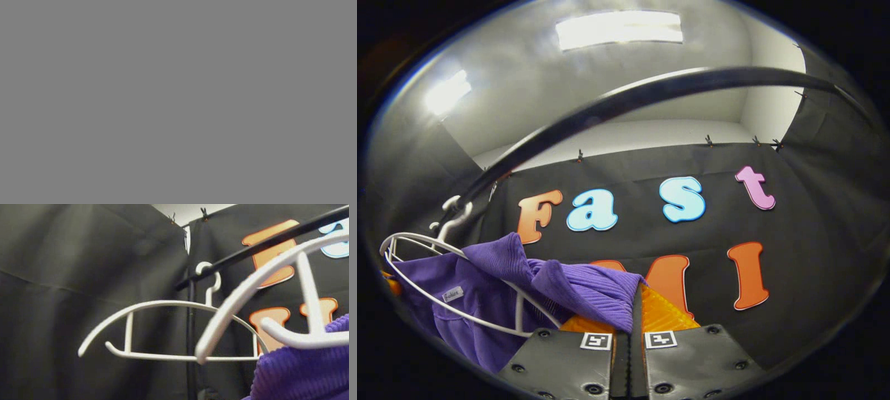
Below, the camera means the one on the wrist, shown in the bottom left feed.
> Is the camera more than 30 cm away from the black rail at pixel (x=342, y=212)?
Nope
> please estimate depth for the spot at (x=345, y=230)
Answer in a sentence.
In this image, the depth of the spot at (x=345, y=230) is roughly 53.0 cm.
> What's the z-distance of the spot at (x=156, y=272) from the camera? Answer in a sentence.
Looking through the camera, the spot at (x=156, y=272) is about 83.5 cm away.
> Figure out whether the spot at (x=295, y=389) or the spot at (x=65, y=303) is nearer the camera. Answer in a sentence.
In the comparison between the spot at (x=65, y=303) and the spot at (x=295, y=389), the closer to the camera is the spot at (x=295, y=389).
